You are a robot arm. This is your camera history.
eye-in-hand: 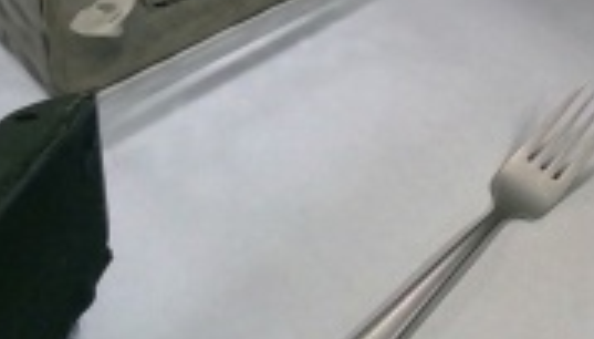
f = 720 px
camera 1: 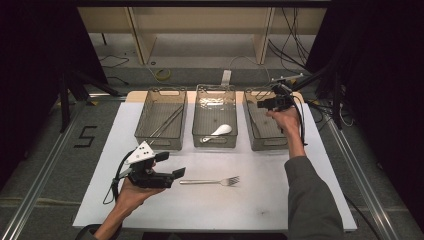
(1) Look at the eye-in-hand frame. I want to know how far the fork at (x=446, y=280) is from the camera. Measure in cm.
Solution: 24.4
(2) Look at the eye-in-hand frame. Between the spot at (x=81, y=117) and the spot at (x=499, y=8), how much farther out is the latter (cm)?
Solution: 25.5
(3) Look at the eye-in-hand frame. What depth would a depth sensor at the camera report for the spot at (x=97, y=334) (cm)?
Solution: 21.7
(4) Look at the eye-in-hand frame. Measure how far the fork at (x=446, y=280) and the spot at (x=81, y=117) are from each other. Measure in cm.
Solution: 17.8
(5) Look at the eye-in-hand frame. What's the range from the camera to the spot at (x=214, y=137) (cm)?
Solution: 26.7
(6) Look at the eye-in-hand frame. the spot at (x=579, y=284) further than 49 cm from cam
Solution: No.
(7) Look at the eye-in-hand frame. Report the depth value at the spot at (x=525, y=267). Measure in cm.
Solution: 25.3
